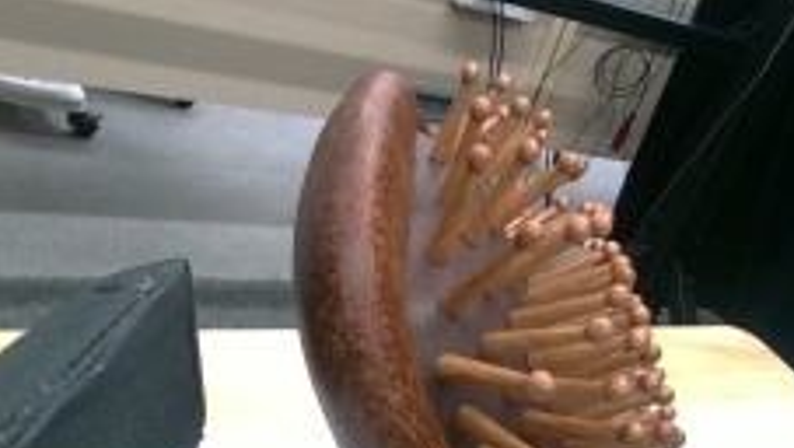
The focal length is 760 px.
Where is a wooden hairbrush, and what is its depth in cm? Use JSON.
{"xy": [480, 351], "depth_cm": 8.6}
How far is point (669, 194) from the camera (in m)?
1.405
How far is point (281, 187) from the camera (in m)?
1.791
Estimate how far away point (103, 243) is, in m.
1.401
